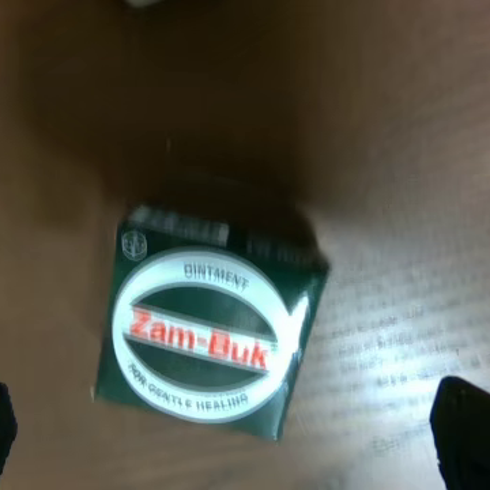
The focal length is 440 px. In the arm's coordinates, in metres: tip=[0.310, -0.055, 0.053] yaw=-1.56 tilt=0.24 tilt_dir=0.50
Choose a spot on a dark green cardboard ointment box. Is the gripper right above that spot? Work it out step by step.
Dark green cardboard ointment box: pixel (218, 286)
Spot straight below the gripper: (223, 328)
Gap right in the image ≈ -0.002 m
Gap up in the image ≈ 0.013 m
Image right, in the arm's axes = (cos(yaw), sin(yaw)) = (cos(-1.56), sin(-1.56)) = (0.011, -1.000)
Image up, in the arm's axes = (-sin(yaw), cos(yaw)) = (1.000, 0.011)
Move = gap right × image right + gap up × image up = -0.002 × (0.011, -1.000) + 0.013 × (1.000, 0.011) = (0.013, 0.002) m
Target = tip + move = (0.310, -0.055) + (0.013, 0.002) = (0.323, -0.053) m
Length of the move = √(0.013² + 0.002²) = 0.013 m
Lined up (within 0.02 m)? 0.013 < 0.02, so yes
